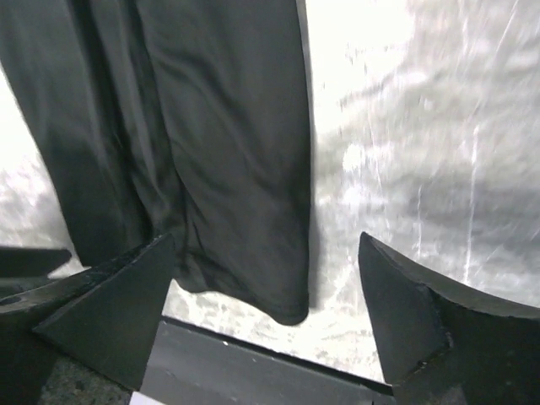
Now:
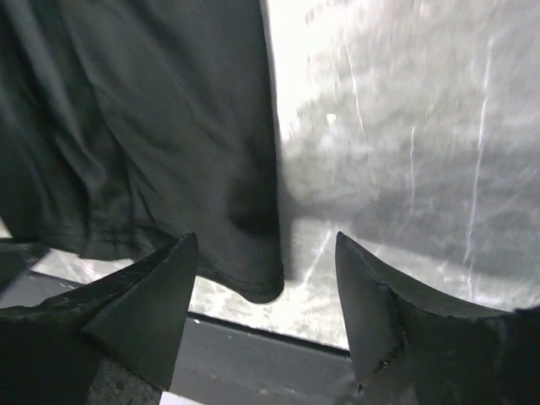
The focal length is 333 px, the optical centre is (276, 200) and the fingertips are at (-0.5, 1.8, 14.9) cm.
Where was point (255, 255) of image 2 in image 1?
[287, 282]
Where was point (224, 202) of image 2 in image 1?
[264, 236]
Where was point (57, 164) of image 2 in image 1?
[130, 198]
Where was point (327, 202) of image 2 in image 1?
[350, 241]
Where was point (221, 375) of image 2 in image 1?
[242, 398]
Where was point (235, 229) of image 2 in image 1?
[272, 258]
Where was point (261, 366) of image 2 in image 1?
[280, 390]
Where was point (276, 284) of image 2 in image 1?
[302, 309]
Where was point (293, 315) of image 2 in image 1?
[314, 341]
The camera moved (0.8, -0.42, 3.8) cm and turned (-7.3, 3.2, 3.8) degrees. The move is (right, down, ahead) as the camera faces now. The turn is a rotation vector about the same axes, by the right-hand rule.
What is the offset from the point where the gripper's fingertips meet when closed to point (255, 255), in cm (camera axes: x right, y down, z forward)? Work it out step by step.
In image 1: (287, 282)
Lens distortion: small
With the camera's turn undone = (287, 282) rotated by (7.3, -3.2, -3.8) degrees = (272, 238)
Shift in x = 272 - 255 = 17 px
Pixels from centre = 272 - 276 = -4 px
Depth = (focal length * move right - pixels from centre * move ahead) / shift = (333 * 0.8 - (-4) * 3.8) / 17 = (266.4 - (-15.2)) / 17 = 281.6 / 17 = 16.6 cm
Right of the camera = (x - centre x) * depth / focal length = (255 - 276) * 16.6 / 333 = -1.0 cm
Down from the camera = (y - centre y) * depth / focal length = (255 - 200) * 16.6 / 333 = 2.7 cm
From the fingertips = (right, down, depth) - fingertips = (-1.0, 2.7, 16.6) - (-0.5, 1.8, 14.9) = (-0.5, 0.9, 1.7) cm
Would the fingertips close on that exact spot? maybe
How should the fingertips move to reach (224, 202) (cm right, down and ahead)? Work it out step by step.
In image 1: (264, 236)
Lens distortion: small
With the camera's turn undone = (264, 236) rotated by (7.3, -3.2, -3.8) degrees = (246, 195)
Shift in x = 246 - 224 = 22 px
Pixels from centre = 246 - 276 = -30 px
Depth = (focal length * move right - pixels from centre * move ahead) / shift = (333 * 0.8 - (-30) * 3.8) / 22 = (266.4 - (-114)) / 22 = 380.4 / 22 = 17.3 cm
Right of the camera = (x - centre x) * depth / focal length = (224 - 276) * 17.3 / 333 = -2.7 cm
Down from the camera = (y - centre y) * depth / focal length = (202 - 200) * 17.3 / 333 = 0.1 cm
From the fingertips = (right, down, depth) - fingertips = (-2.7, 0.1, 17.3) - (-0.5, 1.8, 14.9) = (-2.2, -1.7, 2.4) cm
Would the fingertips close on that exact spot? no
